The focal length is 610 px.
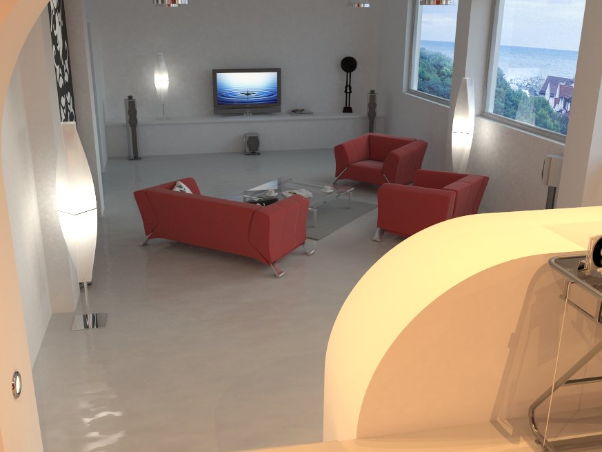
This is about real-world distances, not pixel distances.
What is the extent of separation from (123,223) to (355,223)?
303 centimetres

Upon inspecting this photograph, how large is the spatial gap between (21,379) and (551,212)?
2.40 metres

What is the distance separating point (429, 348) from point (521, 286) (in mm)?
430

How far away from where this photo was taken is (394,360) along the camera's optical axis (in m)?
2.38

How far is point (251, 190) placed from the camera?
27.6ft

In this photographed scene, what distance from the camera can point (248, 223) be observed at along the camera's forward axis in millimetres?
6247

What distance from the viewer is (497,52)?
838 centimetres

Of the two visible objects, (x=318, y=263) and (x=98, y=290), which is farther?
(x=318, y=263)

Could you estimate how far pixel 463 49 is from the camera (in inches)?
340

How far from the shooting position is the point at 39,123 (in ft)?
16.4

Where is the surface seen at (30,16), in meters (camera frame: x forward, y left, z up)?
(2.03, 0.91, 0.71)

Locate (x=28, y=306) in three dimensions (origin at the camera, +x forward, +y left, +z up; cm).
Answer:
(469, 211, -62)

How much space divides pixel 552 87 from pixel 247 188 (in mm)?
4576

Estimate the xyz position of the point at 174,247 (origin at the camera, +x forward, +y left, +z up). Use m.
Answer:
(7.15, 1.49, -0.25)

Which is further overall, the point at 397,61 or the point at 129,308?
the point at 397,61

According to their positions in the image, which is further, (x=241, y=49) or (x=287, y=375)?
(x=241, y=49)

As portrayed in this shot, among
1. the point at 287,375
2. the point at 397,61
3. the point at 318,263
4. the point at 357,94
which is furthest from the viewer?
the point at 357,94

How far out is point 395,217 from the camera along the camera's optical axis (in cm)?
728

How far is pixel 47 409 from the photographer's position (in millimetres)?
4226

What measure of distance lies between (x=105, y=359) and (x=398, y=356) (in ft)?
10.4

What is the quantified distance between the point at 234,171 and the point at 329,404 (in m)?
8.01

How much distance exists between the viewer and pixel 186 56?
1183cm

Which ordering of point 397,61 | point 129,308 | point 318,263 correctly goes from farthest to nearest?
point 397,61 > point 318,263 > point 129,308
